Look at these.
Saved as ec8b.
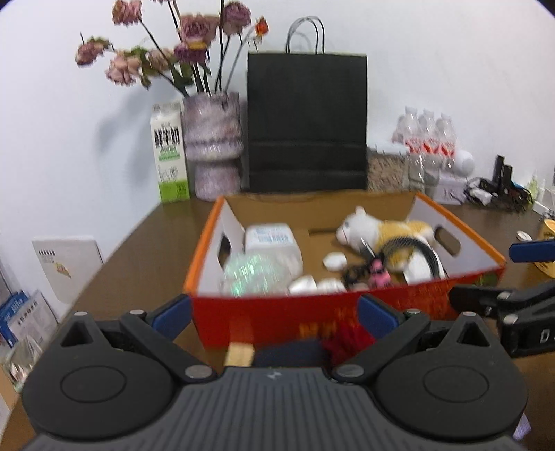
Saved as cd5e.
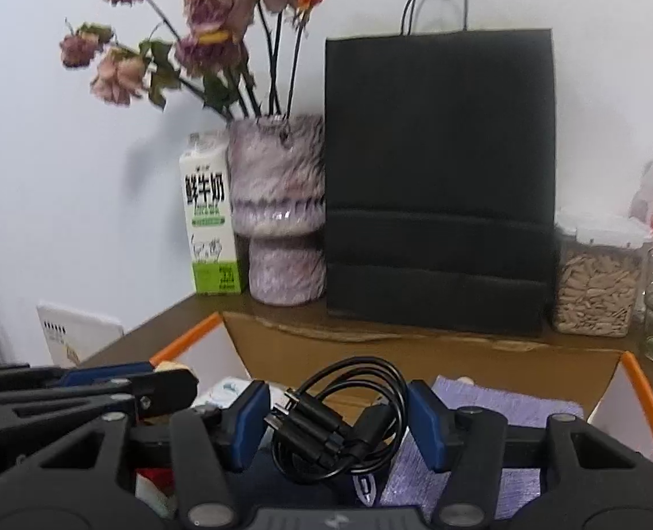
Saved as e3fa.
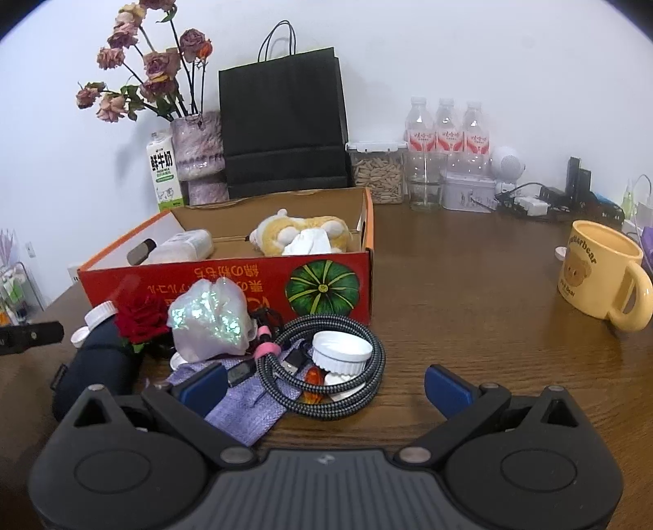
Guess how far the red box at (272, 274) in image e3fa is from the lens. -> Approximately 0.237 m.
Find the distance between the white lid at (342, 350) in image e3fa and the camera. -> Approximately 0.197 m.
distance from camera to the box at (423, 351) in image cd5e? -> Roughly 0.302 m from the viewpoint.
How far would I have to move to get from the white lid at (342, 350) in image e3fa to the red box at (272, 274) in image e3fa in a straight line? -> 0.084 m or so.
